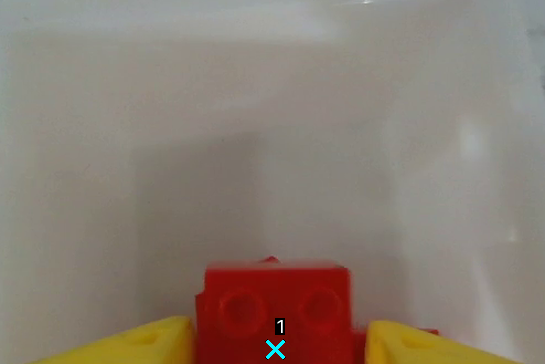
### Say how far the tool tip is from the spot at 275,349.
It's 1.0 cm.

